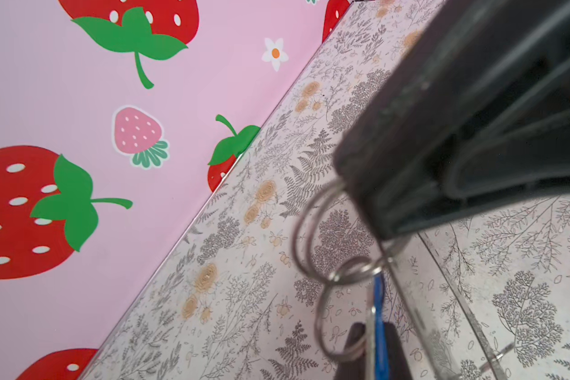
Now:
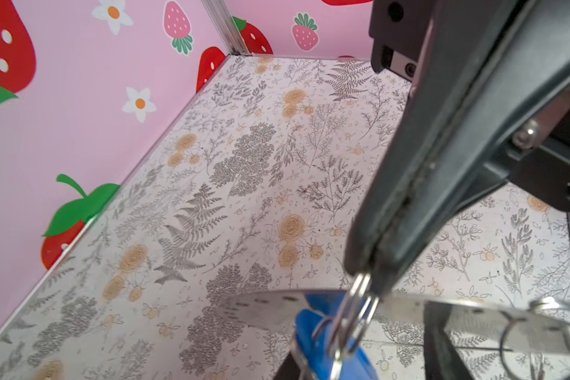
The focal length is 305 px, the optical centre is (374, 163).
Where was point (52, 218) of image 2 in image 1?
[214, 150]
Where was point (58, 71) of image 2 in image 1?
[214, 24]
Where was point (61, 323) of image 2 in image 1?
[217, 235]
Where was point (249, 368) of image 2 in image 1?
[351, 313]
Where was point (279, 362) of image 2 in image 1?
[379, 316]
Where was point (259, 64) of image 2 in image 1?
[381, 7]
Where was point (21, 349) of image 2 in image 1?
[194, 249]
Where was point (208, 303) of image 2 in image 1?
[319, 243]
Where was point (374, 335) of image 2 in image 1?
[486, 317]
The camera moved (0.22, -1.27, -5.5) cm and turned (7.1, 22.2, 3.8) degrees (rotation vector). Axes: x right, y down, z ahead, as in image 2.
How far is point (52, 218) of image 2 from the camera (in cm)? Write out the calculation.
Match in image 1: (214, 150)
Lens distortion: small
Without the rotation = (214, 150) rotated by (-7.1, -22.2, -3.8) degrees = (11, 210)
Parallax in x = 11 - 52 = -41 px
Pixels from centre = 11 - 374 = -363 px
Depth = (focal length * move right - pixels from centre * move ahead) / parallax = (305 * 0.22 - (-363) * (-5.5)) / (-41) = (67.1 - 1996.5) / (-41) = -1929.4 / (-41) = 47.1 cm
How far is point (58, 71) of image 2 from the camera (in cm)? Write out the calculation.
Match in image 1: (214, 24)
Lens distortion: small, but non-square pixels can throw off triangulation
Estimated depth ~ 46.5 cm
